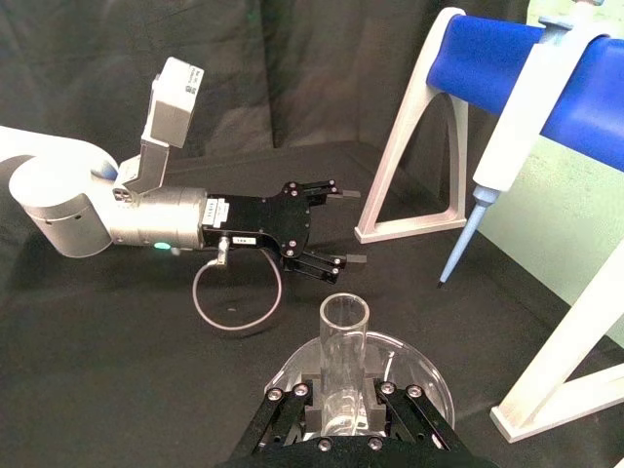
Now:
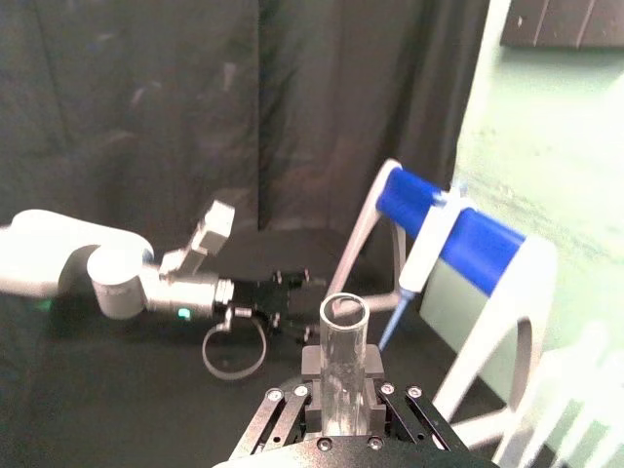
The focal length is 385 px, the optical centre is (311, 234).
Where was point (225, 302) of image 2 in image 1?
[217, 228]
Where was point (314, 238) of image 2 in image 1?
[342, 152]
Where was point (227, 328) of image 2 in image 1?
[222, 263]
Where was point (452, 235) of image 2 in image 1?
[568, 91]
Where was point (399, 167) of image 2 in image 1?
[461, 13]
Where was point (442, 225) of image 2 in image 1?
[553, 75]
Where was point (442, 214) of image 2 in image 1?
[554, 55]
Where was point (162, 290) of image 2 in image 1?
[124, 213]
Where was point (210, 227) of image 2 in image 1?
[159, 96]
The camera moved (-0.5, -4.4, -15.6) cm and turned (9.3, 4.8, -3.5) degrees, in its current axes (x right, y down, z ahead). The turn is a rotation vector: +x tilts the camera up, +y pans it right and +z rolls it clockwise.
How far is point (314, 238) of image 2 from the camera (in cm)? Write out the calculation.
Same point in image 1: (342, 152)
Lens distortion: small
Corrected for the turn = (342, 152) rotated by (-9.3, -4.8, 3.5) degrees = (312, 217)
Parallax in y = 217 - 238 = -21 px
Pixels from centre = 217 - 234 = -17 px
Depth = (focal length * move down - pixels from centre * move ahead) / parallax = (385 * (-4.4) - (-17) * (-15.6)) / (-21) = (-1694 - 265.2) / (-21) = -1959.2 / (-21) = 93.3 cm
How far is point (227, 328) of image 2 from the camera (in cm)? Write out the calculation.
Same point in image 1: (222, 263)
Lens distortion: small
Corrected for the turn = (222, 263) rotated by (-9.3, -4.8, 3.5) degrees = (181, 322)
Parallax in x = 181 - 227 = -46 px
Pixels from centre = 181 - 311 = -130 px
Depth = (focal length * move right - pixels from centre * move ahead) / parallax = (385 * (-0.5) - (-130) * (-15.6)) / (-46) = (-192.5 - 2028) / (-46) = -2220.5 / (-46) = 48.3 cm
